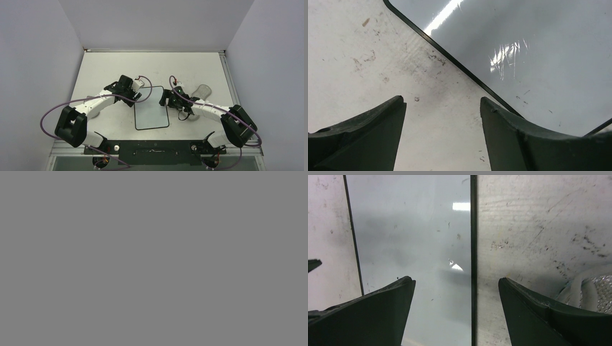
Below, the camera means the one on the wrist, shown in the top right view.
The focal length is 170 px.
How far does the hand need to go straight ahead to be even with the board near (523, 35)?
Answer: Something like 69mm.
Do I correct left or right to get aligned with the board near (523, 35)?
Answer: Right, judging by the image.
